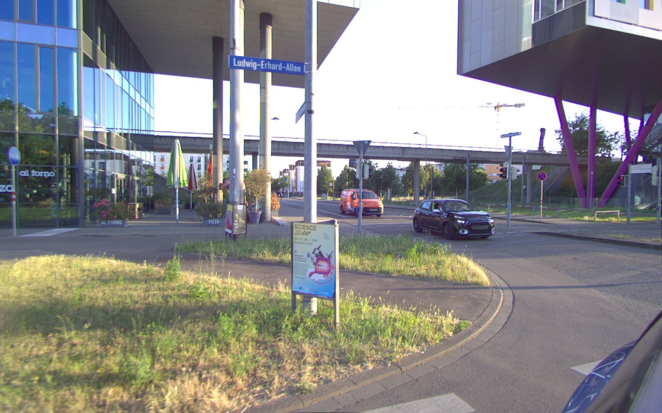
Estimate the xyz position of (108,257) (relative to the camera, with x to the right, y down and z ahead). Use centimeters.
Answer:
(-500, 121, 785)

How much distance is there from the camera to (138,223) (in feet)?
55.0

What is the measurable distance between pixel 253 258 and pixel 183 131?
102 ft

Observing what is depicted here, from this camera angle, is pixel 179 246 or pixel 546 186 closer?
pixel 179 246

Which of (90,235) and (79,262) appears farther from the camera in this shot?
(90,235)

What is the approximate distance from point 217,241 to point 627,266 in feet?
34.2

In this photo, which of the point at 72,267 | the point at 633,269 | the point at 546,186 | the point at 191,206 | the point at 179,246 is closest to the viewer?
the point at 72,267

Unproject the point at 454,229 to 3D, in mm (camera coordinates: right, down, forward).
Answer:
(4580, 918, 12237)

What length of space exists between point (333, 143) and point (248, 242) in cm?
3185

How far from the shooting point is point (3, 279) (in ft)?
17.9

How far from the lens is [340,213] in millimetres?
25883

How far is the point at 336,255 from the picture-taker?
827 cm

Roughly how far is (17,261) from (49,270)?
1.29 metres

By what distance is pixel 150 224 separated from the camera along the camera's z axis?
16288mm

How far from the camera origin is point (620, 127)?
56624mm

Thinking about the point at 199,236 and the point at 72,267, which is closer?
the point at 72,267

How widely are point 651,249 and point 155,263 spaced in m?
13.0

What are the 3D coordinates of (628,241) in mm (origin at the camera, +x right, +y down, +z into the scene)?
(9657, 1195, 10962)

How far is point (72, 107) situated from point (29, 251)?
8384 millimetres

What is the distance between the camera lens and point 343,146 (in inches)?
1567

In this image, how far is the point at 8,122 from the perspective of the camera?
13.6 meters

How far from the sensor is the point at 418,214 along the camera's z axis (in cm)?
1503

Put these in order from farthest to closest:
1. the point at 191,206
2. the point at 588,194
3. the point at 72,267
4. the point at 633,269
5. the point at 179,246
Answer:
the point at 588,194 → the point at 191,206 → the point at 179,246 → the point at 633,269 → the point at 72,267
